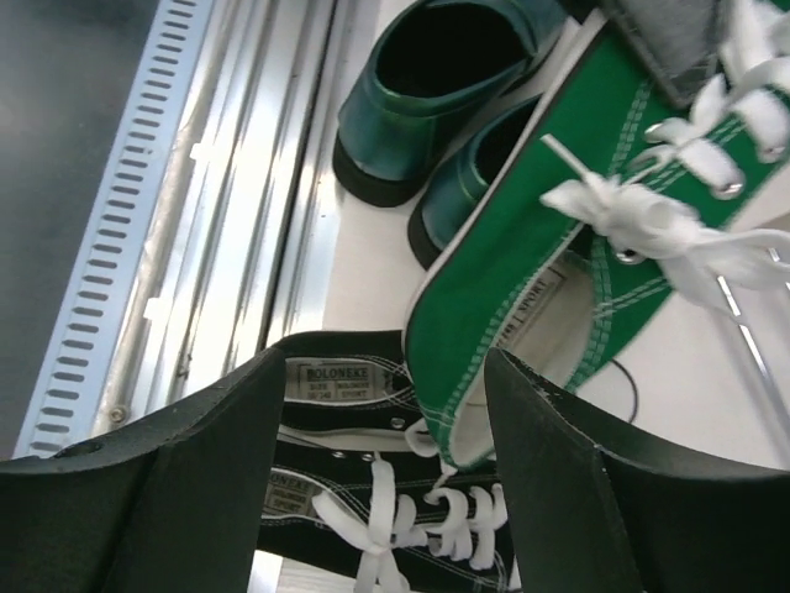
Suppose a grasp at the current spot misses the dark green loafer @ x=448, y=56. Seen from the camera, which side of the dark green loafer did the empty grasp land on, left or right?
left

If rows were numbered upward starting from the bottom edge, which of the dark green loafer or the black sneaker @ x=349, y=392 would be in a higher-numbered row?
the dark green loafer

